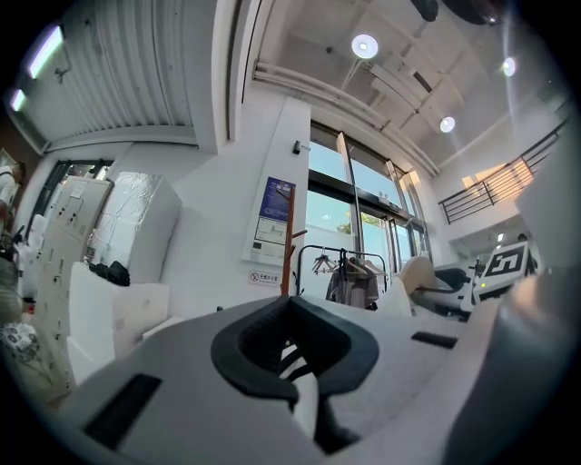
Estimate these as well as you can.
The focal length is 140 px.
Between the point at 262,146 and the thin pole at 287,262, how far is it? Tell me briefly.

Straight line: 1.5 meters.

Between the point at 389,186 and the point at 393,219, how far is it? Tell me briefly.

Straight line: 1.4 meters.

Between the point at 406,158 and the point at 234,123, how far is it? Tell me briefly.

Straight line: 5.3 meters.

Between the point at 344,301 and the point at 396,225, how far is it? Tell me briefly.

Straight line: 2.2 meters.

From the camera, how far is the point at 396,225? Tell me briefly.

Roughly 2.4 meters.

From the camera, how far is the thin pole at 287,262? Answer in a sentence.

It's about 0.6 meters away.

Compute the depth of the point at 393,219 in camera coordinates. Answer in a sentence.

It's about 2.4 meters away.

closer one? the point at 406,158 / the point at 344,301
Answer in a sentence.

The point at 344,301 sits closer.

